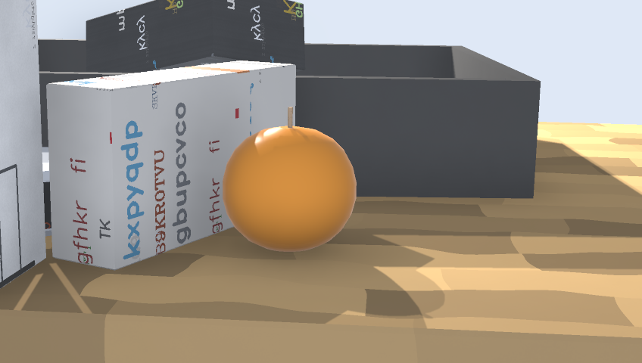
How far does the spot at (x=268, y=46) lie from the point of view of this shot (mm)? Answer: About 751 mm.
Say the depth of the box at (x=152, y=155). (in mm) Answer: Depth: 489 mm.
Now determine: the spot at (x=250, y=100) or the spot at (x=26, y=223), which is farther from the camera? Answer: The more distant is the spot at (x=250, y=100).
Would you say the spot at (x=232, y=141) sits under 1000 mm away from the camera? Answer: yes
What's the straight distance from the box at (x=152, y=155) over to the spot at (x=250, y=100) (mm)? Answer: roughly 87 mm
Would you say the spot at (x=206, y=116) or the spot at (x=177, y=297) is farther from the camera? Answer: The spot at (x=206, y=116) is deeper.
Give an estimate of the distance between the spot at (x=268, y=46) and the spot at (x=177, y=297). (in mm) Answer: Around 347 mm.
